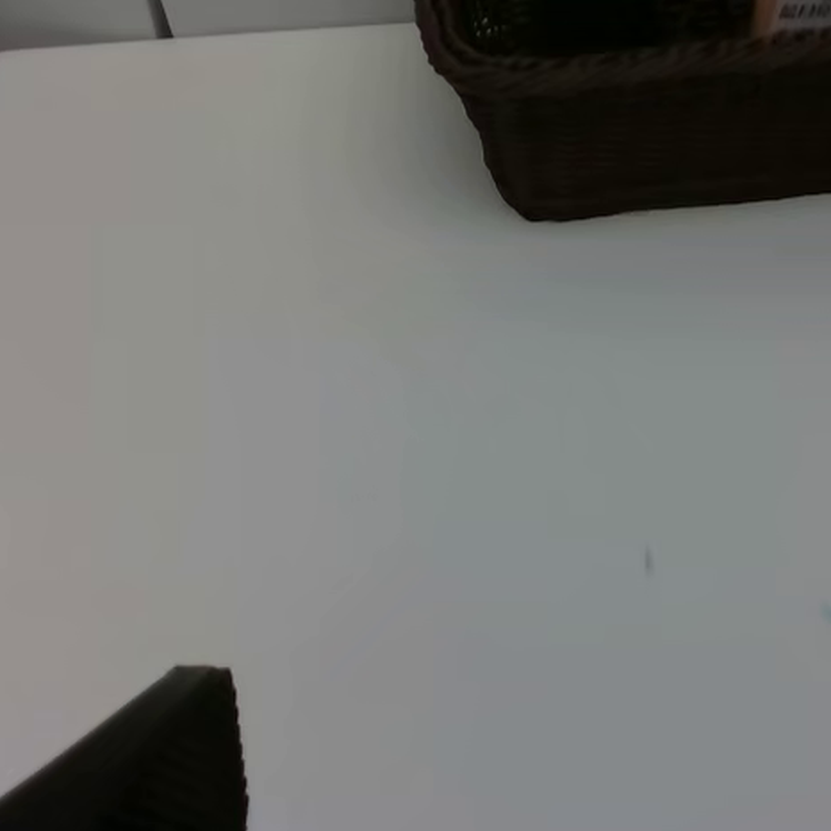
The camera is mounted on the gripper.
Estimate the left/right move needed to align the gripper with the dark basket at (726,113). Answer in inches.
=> Right 2.9 in
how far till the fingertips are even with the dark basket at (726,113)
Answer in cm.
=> Approximately 40.0 cm
